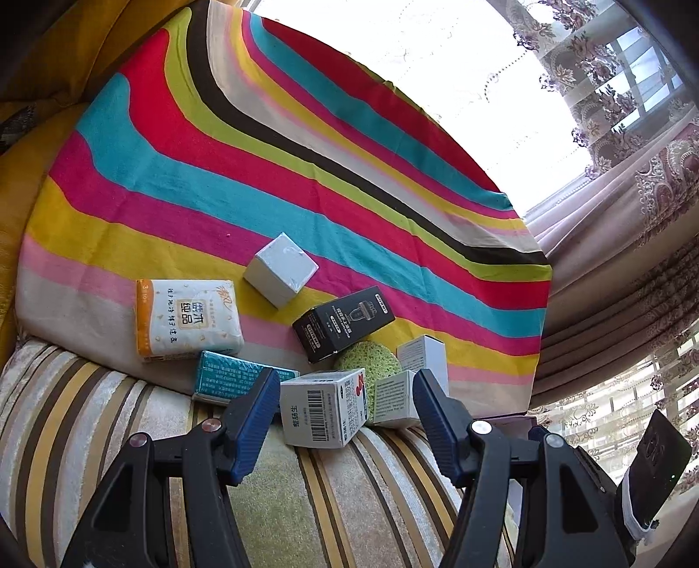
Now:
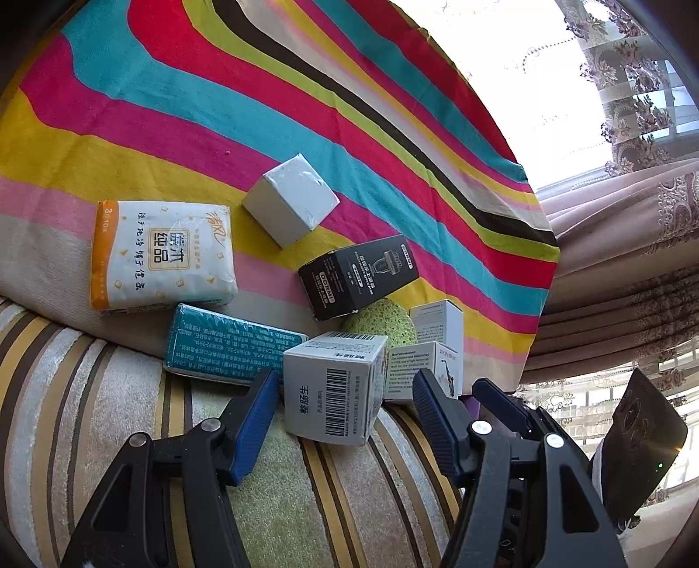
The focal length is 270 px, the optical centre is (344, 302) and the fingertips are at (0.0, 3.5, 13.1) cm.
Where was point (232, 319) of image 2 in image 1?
[241, 360]
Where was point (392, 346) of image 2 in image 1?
[376, 379]
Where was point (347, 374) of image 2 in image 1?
[321, 393]
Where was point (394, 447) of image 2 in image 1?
[381, 461]
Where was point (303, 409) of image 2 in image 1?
[295, 423]
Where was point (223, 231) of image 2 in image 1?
[230, 299]
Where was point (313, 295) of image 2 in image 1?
[305, 343]
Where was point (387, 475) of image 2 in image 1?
[373, 482]
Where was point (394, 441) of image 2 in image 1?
[382, 456]
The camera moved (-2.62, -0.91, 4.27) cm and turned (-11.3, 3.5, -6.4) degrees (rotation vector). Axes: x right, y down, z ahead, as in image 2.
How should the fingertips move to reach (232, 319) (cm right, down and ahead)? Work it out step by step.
In image 1: (241, 360)
Lens distortion: too large to triangulate
Estimated depth ≈ 11.7 cm
Right of the camera ≈ -5.2 cm
Down from the camera ≈ 0.8 cm
From the fingertips = (right, down, depth) - fingertips = (-5.2, 0.8, 11.7) - (0.0, 3.5, 13.1) = (-5.2, -2.7, -1.4) cm
Would the fingertips close on that exact spot? no
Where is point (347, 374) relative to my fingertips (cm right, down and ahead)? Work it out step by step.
In image 1: (321, 393)
Lens distortion: small
Corrected for the turn = (321, 393) rotated by (11.3, -3.5, 6.4) degrees = (299, 333)
Disparity in x = 299 - 347 = -48 px
Pixels from centre = 299 - 344 = -45 px
Depth = (focal length * move right - pixels from centre * move ahead) / disparity = (270 * (-2.62) - (-45) * 4.27) / (-48) = (-707.4 - (-192.15)) / (-48) = -515.25 / (-48) = 10.7 cm
Right of the camera = (x - centre x) * depth / focal length = (347 - 344) * 10.7 / 270 = 0.1 cm
Down from the camera = (y - centre y) * depth / focal length = (374 - 302) * 10.7 / 270 = 2.9 cm
From the fingertips = (right, down, depth) - fingertips = (0.1, 2.9, 10.7) - (0.0, 3.5, 13.1) = (0.1, -0.6, -2.4) cm
Would the fingertips close on that exact spot? maybe
